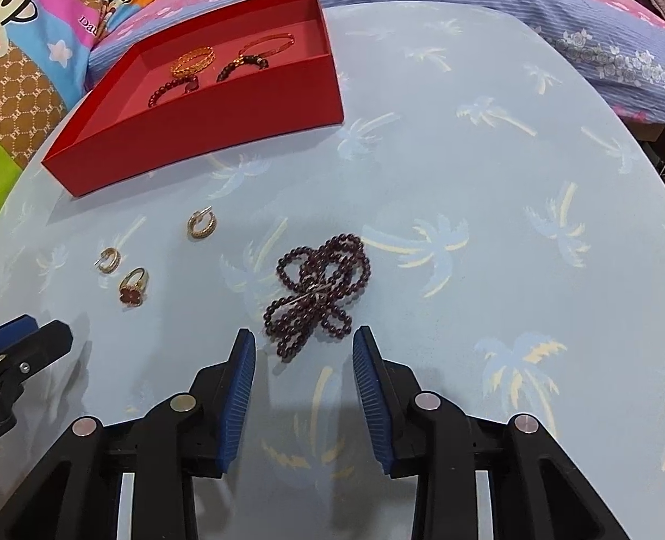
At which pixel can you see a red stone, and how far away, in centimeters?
[134, 287], 16.5 centimeters

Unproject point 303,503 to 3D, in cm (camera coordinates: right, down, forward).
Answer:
(-0.9, 9.0, 10.6)

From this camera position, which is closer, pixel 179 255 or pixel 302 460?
pixel 302 460

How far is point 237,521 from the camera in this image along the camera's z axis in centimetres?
10.4

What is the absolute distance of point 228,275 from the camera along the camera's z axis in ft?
0.532

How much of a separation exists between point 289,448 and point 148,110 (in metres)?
0.203

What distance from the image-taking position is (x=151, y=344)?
15.0cm

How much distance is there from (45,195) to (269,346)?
1.000 feet

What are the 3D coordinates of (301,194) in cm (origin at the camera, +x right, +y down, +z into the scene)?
(-1.7, -4.1, 17.9)

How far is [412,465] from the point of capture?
0.064 metres

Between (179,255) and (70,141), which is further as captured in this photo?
(70,141)

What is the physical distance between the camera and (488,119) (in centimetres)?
18.7

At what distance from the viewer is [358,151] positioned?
18.9cm

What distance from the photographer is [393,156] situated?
18.2cm

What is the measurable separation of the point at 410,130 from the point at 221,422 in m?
0.187

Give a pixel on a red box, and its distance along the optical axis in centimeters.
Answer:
(204, 130), 19.4 centimeters

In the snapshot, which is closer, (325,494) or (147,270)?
(325,494)

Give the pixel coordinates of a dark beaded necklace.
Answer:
(318, 293)

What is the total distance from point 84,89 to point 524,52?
0.664m

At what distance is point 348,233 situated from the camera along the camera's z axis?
15.8 cm
